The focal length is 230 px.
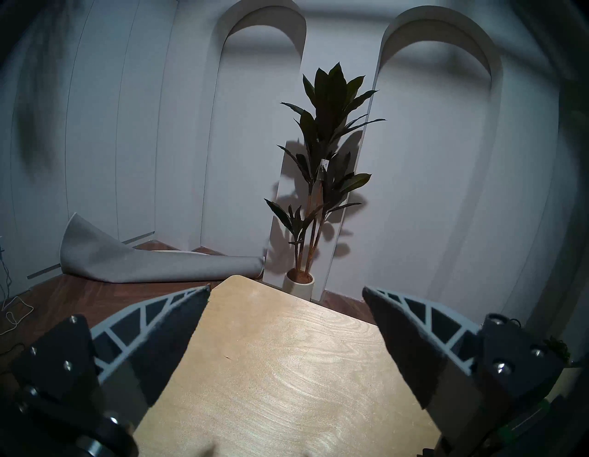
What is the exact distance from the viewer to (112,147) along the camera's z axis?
4.920 feet

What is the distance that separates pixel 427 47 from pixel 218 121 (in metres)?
1.69

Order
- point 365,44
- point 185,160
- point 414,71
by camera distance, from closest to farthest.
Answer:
point 365,44 → point 414,71 → point 185,160

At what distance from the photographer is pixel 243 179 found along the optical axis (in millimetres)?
1911

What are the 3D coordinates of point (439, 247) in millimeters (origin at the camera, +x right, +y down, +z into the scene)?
(1087, 145, 1529)

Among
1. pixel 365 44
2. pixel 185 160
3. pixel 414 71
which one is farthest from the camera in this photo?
pixel 185 160

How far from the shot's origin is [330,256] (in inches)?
64.28

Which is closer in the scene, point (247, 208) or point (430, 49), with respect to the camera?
point (430, 49)

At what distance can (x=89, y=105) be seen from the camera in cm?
121.4

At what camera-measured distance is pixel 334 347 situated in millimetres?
344

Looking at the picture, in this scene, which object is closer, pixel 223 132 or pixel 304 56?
pixel 304 56

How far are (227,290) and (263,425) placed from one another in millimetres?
255

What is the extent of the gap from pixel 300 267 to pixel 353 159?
850mm

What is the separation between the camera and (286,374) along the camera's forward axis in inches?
11.20

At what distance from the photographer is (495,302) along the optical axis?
1313 millimetres

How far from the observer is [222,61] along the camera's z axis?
5.672 feet

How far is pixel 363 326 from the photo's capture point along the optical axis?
402mm

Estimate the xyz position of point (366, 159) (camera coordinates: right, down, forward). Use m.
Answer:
(0.550, -0.488, 1.575)

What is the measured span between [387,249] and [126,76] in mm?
2358

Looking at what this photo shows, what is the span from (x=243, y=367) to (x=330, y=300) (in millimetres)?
1576

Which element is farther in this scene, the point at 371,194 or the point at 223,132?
the point at 223,132

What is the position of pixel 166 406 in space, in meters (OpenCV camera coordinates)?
(-0.136, 0.198, 0.209)

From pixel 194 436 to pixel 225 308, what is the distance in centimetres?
21.2
